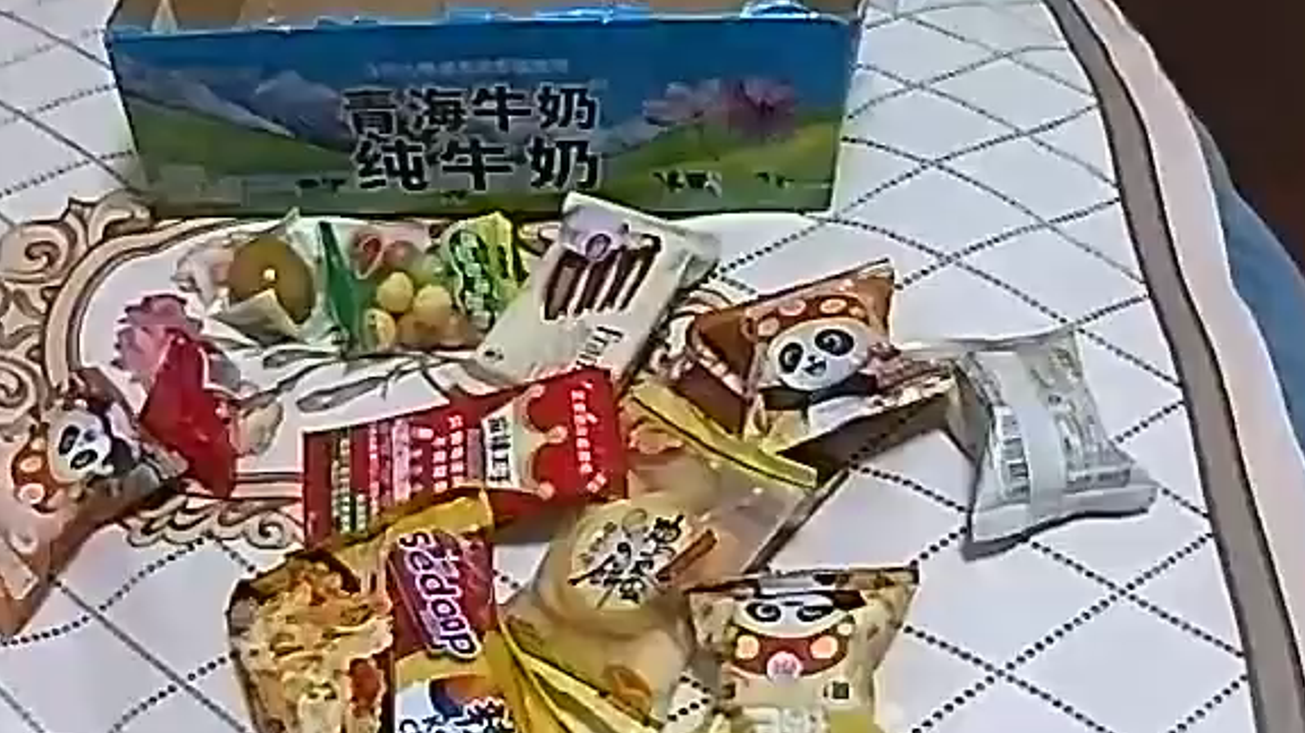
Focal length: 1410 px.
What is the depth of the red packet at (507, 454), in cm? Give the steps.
Actual size ≈ 9.7 cm
Opposite edges: (304, 503), (622, 427)
Size in the image = √((622 - 304)² + (503 - 427)²) = 327 px
Distance = focal length · actual size / size in the image = 1410 · 9.7 / 327 = 41.8 cm
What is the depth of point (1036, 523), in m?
0.381
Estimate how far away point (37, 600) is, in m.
0.375
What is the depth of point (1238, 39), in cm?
190.4
